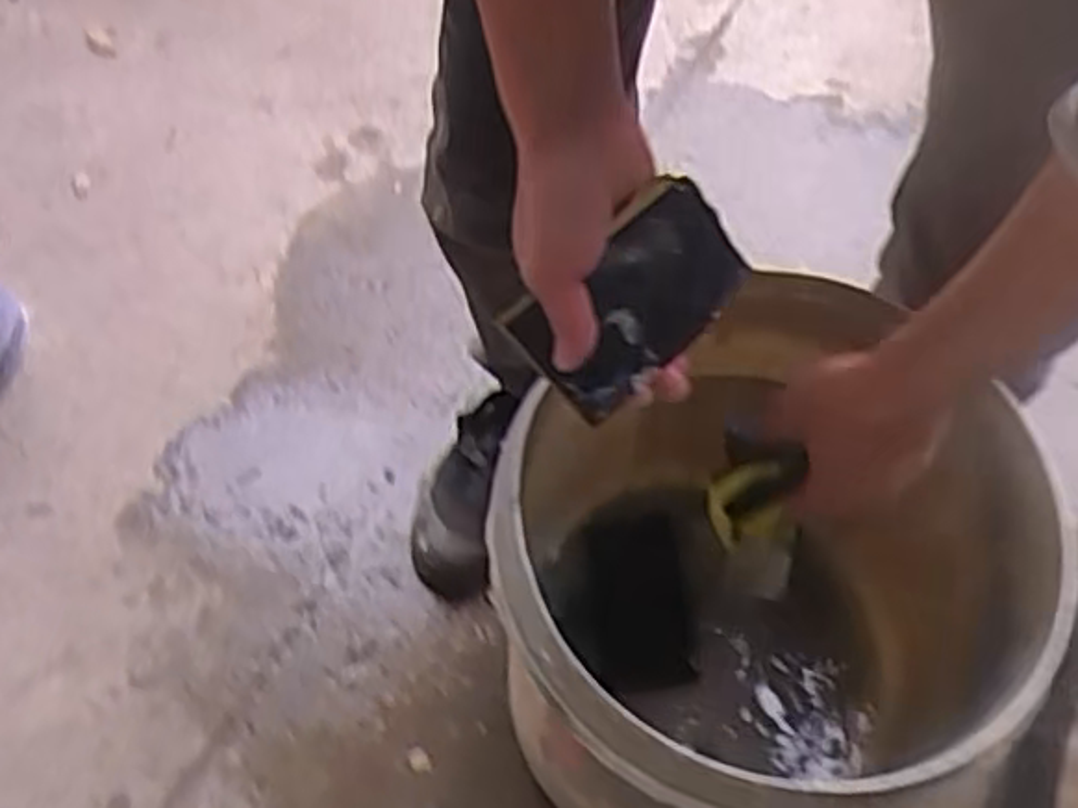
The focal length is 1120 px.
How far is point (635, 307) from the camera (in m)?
0.537
